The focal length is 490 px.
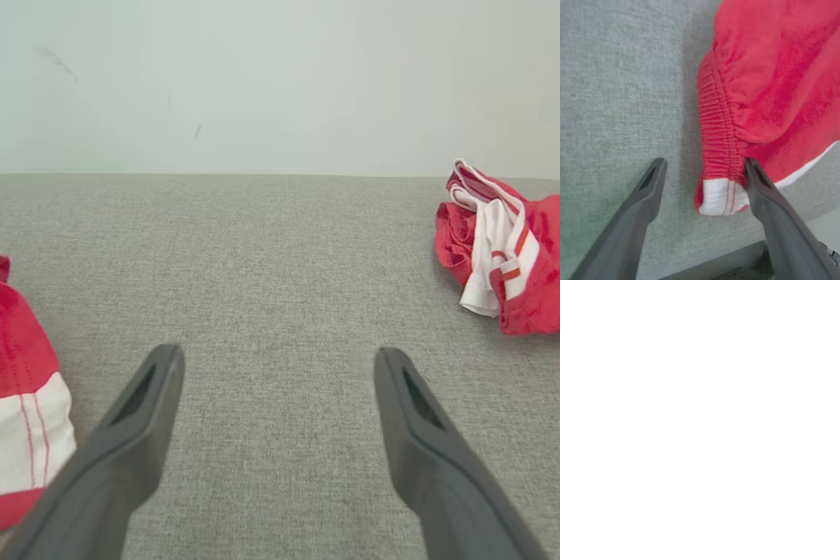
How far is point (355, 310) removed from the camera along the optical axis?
26.1 cm

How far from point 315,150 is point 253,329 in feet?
1.436

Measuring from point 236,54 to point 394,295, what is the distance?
42.5 cm

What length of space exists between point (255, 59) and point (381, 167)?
205 millimetres

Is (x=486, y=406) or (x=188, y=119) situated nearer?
(x=486, y=406)

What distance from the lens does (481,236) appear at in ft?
0.907

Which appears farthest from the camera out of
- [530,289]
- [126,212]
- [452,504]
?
[126,212]

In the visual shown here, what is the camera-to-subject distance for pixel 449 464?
0.076m

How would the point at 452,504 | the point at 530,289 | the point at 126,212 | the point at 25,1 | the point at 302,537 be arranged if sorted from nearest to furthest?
the point at 452,504 < the point at 302,537 < the point at 530,289 < the point at 126,212 < the point at 25,1

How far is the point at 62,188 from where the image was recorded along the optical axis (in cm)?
41.2

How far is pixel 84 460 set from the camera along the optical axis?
0.077 m

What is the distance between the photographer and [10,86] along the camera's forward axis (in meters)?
0.603

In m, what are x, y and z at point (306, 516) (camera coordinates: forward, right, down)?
(0.175, 0.010, 0.085)

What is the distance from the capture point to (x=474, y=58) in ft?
1.886

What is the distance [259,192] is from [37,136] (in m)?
0.386

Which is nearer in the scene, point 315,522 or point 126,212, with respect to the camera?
point 315,522

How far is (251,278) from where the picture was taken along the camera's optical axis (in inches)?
11.19

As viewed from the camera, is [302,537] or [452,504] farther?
[302,537]

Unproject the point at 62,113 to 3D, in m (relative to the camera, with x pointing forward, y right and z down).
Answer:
(0.618, -0.272, -0.208)

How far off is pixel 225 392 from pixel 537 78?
0.577 metres

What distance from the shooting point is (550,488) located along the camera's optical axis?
0.187 meters

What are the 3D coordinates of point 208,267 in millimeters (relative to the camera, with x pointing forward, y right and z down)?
(292, -42, -7)

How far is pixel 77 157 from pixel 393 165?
1.353ft
